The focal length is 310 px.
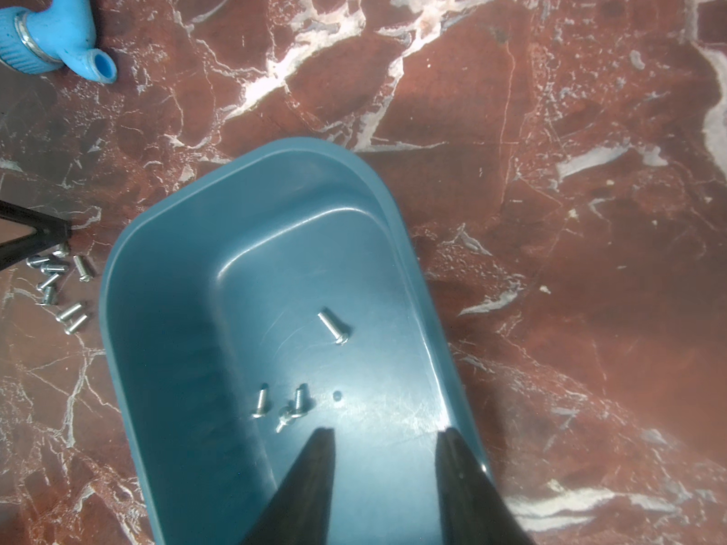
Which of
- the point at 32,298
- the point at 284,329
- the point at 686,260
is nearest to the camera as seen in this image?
the point at 686,260

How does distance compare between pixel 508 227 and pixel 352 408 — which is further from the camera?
pixel 352 408

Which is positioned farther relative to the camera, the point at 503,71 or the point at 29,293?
the point at 29,293

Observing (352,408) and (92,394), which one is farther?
(92,394)

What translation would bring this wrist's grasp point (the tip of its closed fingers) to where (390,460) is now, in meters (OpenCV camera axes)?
(0.010, 0.058, 0.093)

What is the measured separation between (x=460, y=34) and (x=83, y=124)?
29.8 centimetres

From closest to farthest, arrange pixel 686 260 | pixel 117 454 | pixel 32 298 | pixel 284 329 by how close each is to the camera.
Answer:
pixel 686 260 < pixel 284 329 < pixel 117 454 < pixel 32 298

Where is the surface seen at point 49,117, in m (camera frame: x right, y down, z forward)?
(-0.263, -0.122, 0.275)

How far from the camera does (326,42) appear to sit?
196mm

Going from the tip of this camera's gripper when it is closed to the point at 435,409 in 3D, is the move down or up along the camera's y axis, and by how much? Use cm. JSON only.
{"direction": "down", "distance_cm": 2.5}

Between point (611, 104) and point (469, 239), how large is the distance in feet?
0.313

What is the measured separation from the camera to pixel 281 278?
0.207m

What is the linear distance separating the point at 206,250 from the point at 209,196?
6.2 centimetres

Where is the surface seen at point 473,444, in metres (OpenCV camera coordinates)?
(0.041, 0.060, 0.112)

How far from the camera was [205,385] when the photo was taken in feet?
0.667

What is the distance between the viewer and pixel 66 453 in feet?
0.922

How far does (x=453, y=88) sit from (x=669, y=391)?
0.189 m

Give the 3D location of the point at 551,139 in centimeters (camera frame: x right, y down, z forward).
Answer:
(10.2, -6.7, 15.8)

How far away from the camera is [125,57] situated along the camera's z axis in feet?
0.811

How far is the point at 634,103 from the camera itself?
0.145 m

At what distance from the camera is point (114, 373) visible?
0.545ft

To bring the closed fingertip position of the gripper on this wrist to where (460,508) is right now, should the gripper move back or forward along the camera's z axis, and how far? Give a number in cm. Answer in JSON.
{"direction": "back", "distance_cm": 2.6}

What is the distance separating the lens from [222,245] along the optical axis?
208 millimetres

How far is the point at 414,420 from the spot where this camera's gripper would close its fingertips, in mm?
96

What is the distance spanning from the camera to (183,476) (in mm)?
176

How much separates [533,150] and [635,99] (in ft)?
0.170

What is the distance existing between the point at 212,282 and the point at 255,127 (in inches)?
4.08
